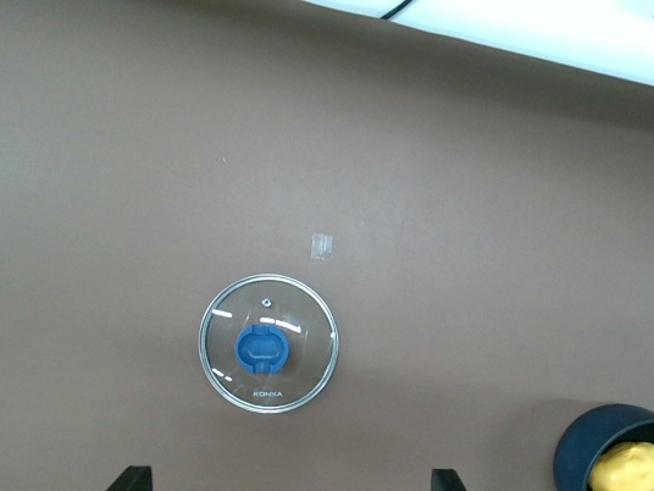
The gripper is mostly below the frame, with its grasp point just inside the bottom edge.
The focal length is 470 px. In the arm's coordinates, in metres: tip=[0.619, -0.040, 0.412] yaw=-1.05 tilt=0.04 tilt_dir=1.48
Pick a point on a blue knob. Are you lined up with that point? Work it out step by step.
Blue knob: pixel (261, 345)
Going straight down, the gripper lands at: (325, 326)
Error right in the image: about -0.072 m
Error up in the image: about -0.014 m
Image right, in the arm's axes = (cos(yaw), sin(yaw)) = (cos(-1.05), sin(-1.05)) = (0.498, -0.867)
Image up, in the arm's axes = (-sin(yaw), cos(yaw)) = (0.867, 0.498)
Move = error right * image right + error up * image up = -0.072 * (0.498, -0.867) + (-0.014) * (0.867, 0.498) = (-0.048, 0.055) m
Goal = tip + move = (0.619, -0.040) + (-0.048, 0.055) = (0.571, 0.015) m
Distance to move = sqrt((-0.048)^2 + 0.055^2) = 0.073 m
Lined up (within 0.02 m)? 0.073 >= 0.02, so no
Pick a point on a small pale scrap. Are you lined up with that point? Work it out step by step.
Small pale scrap: pixel (321, 241)
Going straight down, the gripper lands at: (325, 326)
Error right in the image: about -0.003 m
Error up in the image: about 0.105 m
Image right, in the arm's axes = (cos(yaw), sin(yaw)) = (cos(-1.05), sin(-1.05)) = (0.498, -0.867)
Image up, in the arm's axes = (-sin(yaw), cos(yaw)) = (0.867, 0.498)
Move = error right * image right + error up * image up = -0.003 * (0.498, -0.867) + 0.105 * (0.867, 0.498) = (0.090, 0.055) m
Goal = tip + move = (0.619, -0.040) + (0.090, 0.055) = (0.709, 0.015) m
Distance to move = sqrt(0.090^2 + 0.055^2) = 0.105 m
Lined up (within 0.02 m)? 0.105 >= 0.02, so no
